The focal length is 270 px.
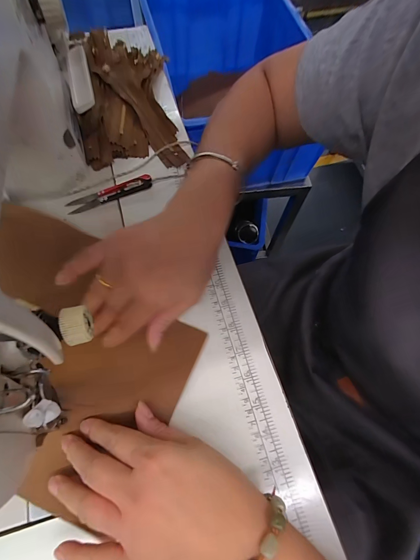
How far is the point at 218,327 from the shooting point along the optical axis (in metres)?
0.273

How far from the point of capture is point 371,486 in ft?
1.024

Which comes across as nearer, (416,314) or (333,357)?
(416,314)

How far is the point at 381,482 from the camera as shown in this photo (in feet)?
1.023

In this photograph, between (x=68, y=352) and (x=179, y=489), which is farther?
(x=68, y=352)

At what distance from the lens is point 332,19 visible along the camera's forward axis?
6.686ft

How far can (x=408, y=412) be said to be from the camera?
25.2cm

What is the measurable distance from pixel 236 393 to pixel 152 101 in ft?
1.313

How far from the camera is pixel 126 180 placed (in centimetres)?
35.2

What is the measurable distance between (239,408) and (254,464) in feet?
0.151

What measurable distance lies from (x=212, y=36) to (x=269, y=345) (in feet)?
2.708

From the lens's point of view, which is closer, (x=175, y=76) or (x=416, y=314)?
(x=416, y=314)

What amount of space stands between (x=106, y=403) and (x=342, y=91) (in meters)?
0.342

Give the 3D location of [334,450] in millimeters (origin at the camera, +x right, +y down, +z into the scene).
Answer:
(168, 232, 348)

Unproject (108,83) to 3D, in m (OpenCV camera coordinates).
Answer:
(-0.144, -0.270, 0.401)

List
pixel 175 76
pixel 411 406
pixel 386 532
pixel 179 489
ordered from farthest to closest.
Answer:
pixel 175 76, pixel 386 532, pixel 411 406, pixel 179 489

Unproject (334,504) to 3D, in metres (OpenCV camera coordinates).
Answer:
(0.153, 0.279, 0.311)

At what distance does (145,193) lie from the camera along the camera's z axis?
0.348m

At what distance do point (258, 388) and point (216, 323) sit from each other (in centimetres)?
7.5

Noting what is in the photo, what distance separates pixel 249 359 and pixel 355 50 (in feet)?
0.902

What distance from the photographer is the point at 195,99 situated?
2.658ft

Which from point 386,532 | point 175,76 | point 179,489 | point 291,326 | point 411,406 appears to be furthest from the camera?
point 175,76

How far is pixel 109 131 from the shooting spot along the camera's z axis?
0.357 meters
